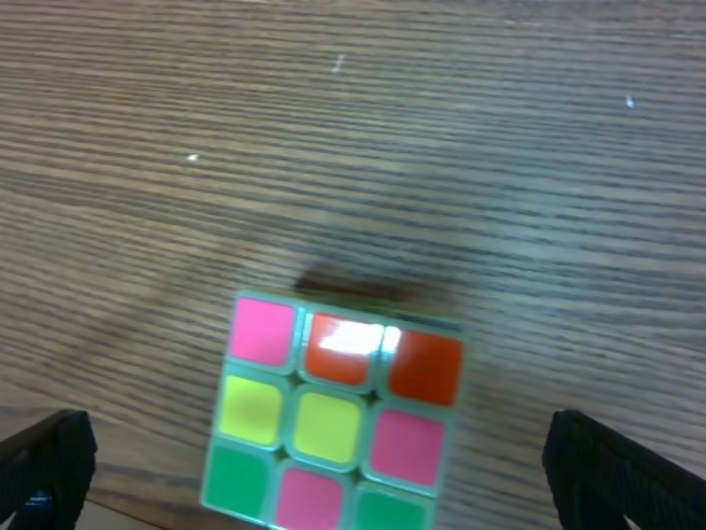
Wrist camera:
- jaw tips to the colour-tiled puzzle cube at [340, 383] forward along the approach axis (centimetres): 1.6
